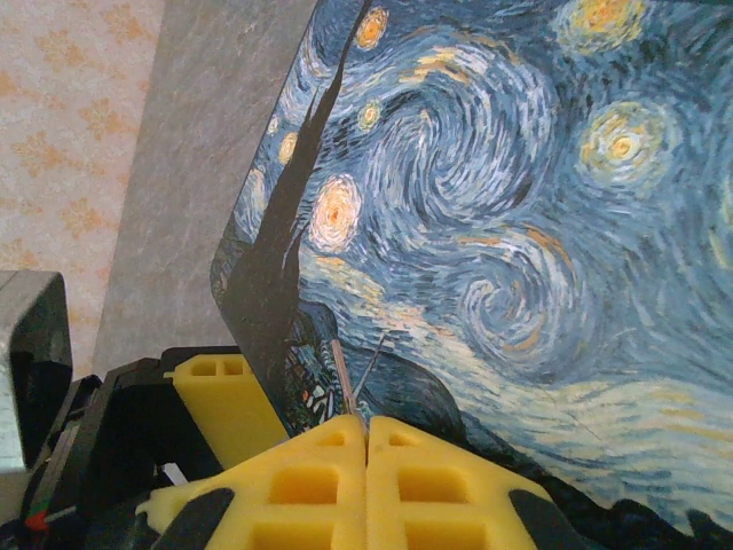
Figure out the depth difference between pixel 39,73 and the closer pixel 441,156
[A] 33.2 centimetres
[B] 47.4 centimetres
[B] 47.4 centimetres

Is the separation between pixel 553,415 and the camera under 10 centimetres?
[A] Yes
[B] No
[A] Yes

For this image, determine the depth of the key near 340,369.
[A] 17.5 centimetres
[B] 11.6 centimetres
[B] 11.6 centimetres

How far is pixel 360,127 located from the key near 340,369?
[A] 3.9 centimetres
[B] 6.6 centimetres
[B] 6.6 centimetres

Guess how far pixel 360,127 is from the lens.
[A] 12.5 centimetres
[B] 25.7 centimetres
[A] 12.5 centimetres

Estimate how far from the lens pixel 478,206 is.
[A] 14.1 centimetres
[B] 9.4 centimetres
[B] 9.4 centimetres

